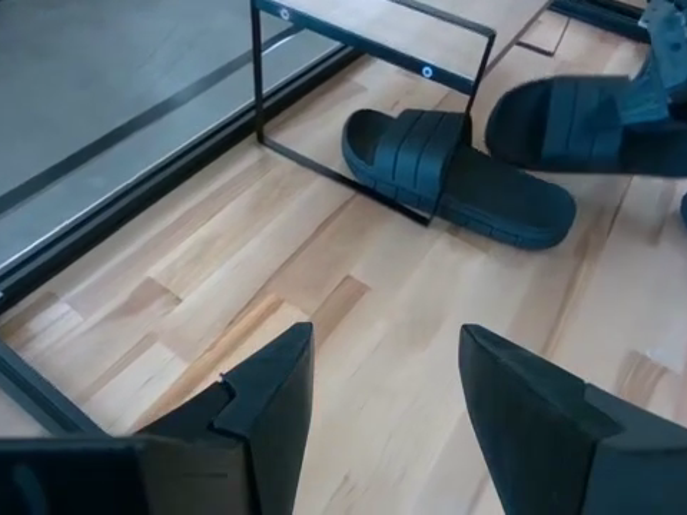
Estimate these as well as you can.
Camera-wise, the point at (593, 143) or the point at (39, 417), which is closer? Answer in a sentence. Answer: Depth-wise, of the point at (593, 143) and the point at (39, 417), the nearer is the point at (39, 417).
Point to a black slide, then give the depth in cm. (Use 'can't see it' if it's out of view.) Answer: (613, 122), 35.6 centimeters
